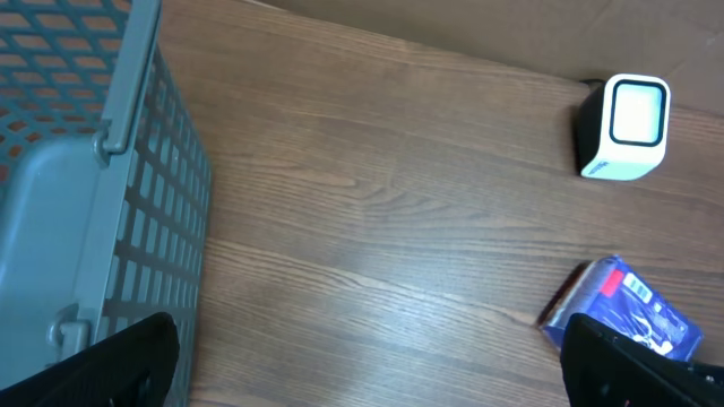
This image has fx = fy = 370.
Of the two, the spot at pixel (375, 367) and the spot at pixel (704, 104), the one nearest the camera is the spot at pixel (375, 367).
Of the two, the spot at pixel (385, 57) and the spot at pixel (678, 335), the one nearest the camera is the spot at pixel (678, 335).
The vector from the spot at pixel (678, 335) to the spot at pixel (704, 104) has a length of 38.1 cm.
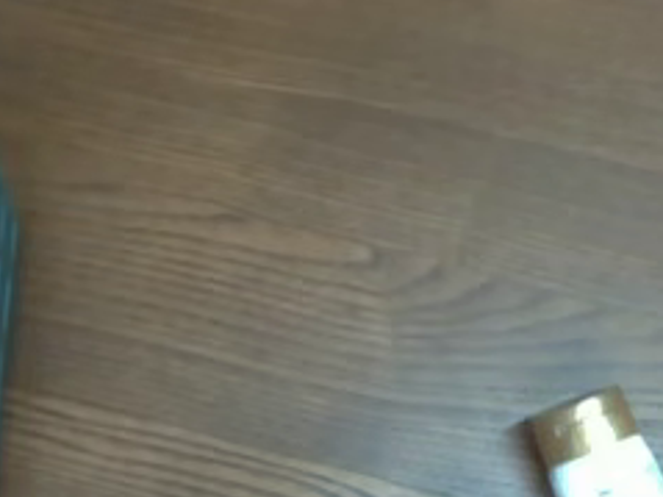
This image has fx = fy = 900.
The vector from the spot at pixel (547, 273) to the spot at pixel (650, 79) has a length of 14.7 cm.
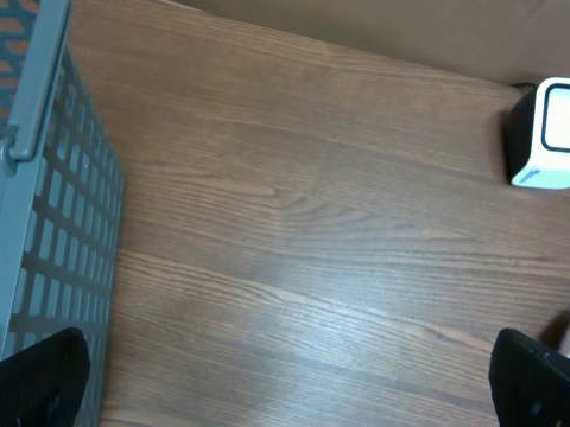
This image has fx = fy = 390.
The vector from the spot at pixel (431, 375) to the spot at pixel (372, 275) has a length of 13.1 cm.
